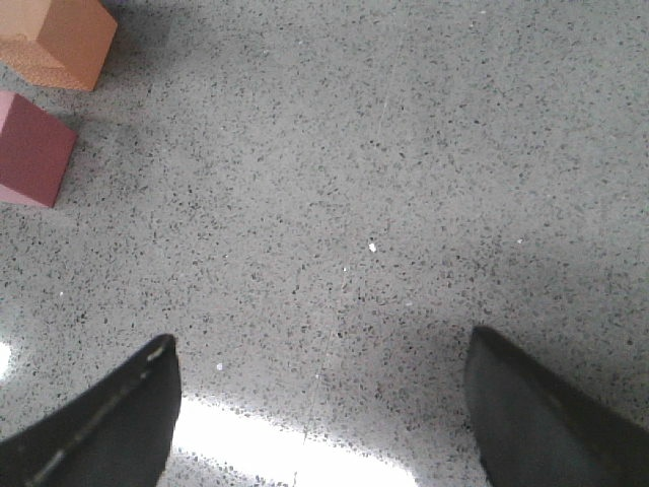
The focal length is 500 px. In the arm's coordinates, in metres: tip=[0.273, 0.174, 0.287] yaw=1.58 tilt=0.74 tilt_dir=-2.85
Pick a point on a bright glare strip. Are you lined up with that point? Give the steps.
Bright glare strip: at (244, 441)
Spot straight below the gripper: (414, 394)
Gap right in the image: about -0.097 m
Gap up in the image: about -0.023 m
Image right, in the arm's axes = (cos(yaw), sin(yaw)) = (cos(1.58), sin(1.58)) = (-0.009, 1.000)
Image up, in the arm's axes = (-sin(yaw), cos(yaw)) = (-1.000, -0.009)
Move = gap right * image right + gap up * image up = -0.097 * (-0.009, 1.000) + (-0.023) * (-1.000, -0.009) = (0.024, -0.097) m
Target = tip + move = (0.273, 0.174) + (0.024, -0.097) = (0.297, 0.077) m
Distance to move = sqrt(0.024^2 + (-0.097)^2) = 0.100 m
Lined up (within 0.02 m)? 0.100 >= 0.02, so no
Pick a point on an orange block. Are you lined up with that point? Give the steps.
Orange block: at (55, 41)
Spot straight below the gripper: (414, 394)
Gap right in the image: about -0.216 m
Gap up in the image: about 0.233 m
Image right, in the arm's axes = (cos(yaw), sin(yaw)) = (cos(1.58), sin(1.58)) = (-0.009, 1.000)
Image up, in the arm's axes = (-sin(yaw), cos(yaw)) = (-1.000, -0.009)
Move = gap right * image right + gap up * image up = -0.216 * (-0.009, 1.000) + 0.233 * (-1.000, -0.009) = (-0.231, -0.218) m
Target = tip + move = (0.273, 0.174) + (-0.231, -0.218) = (0.042, -0.044) m
Distance to move = sqrt((-0.231)^2 + (-0.218)^2) = 0.318 m
Lined up (within 0.02 m)? 0.318 >= 0.02, so no
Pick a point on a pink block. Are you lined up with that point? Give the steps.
Pink block: at (37, 144)
Spot straight below the gripper: (414, 394)
Gap right in the image: about -0.232 m
Gap up in the image: about 0.165 m
Image right, in the arm's axes = (cos(yaw), sin(yaw)) = (cos(1.58), sin(1.58)) = (-0.009, 1.000)
Image up, in the arm's axes = (-sin(yaw), cos(yaw)) = (-1.000, -0.009)
Move = gap right * image right + gap up * image up = -0.232 * (-0.009, 1.000) + 0.165 * (-1.000, -0.009) = (-0.163, -0.233) m
Target = tip + move = (0.273, 0.174) + (-0.163, -0.233) = (0.110, -0.059) m
Distance to move = sqrt((-0.163)^2 + (-0.233)^2) = 0.284 m
Lined up (within 0.02 m)? 0.284 >= 0.02, so no
